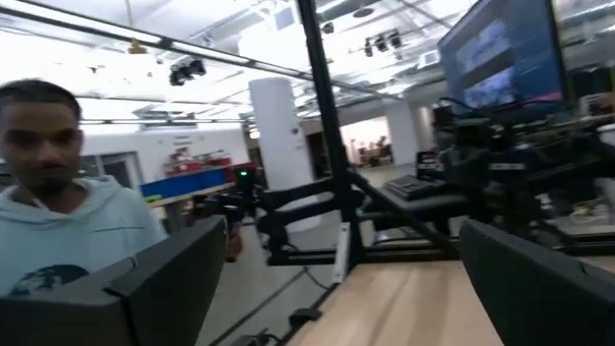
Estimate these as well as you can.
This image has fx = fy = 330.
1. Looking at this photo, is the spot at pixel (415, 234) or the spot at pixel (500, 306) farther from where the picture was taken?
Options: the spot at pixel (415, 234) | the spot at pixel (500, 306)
the spot at pixel (415, 234)
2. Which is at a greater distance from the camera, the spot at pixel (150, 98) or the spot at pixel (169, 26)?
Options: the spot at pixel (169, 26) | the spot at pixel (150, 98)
the spot at pixel (150, 98)
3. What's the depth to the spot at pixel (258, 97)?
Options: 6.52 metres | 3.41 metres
3.41 metres
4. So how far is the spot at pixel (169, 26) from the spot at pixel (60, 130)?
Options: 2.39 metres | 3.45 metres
3.45 metres
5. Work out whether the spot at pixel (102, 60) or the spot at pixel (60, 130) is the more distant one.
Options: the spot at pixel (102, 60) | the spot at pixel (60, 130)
the spot at pixel (102, 60)
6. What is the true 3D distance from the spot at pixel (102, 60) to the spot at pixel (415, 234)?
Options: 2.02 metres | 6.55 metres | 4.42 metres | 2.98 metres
4.42 metres
